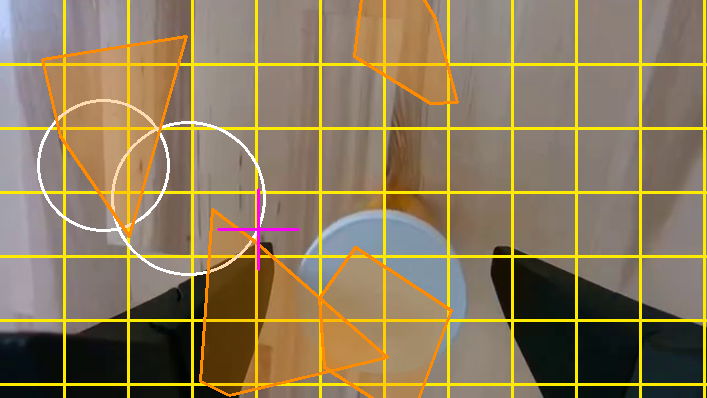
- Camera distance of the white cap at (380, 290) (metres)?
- 0.093 m
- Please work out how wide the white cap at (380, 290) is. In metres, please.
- 0.045 m
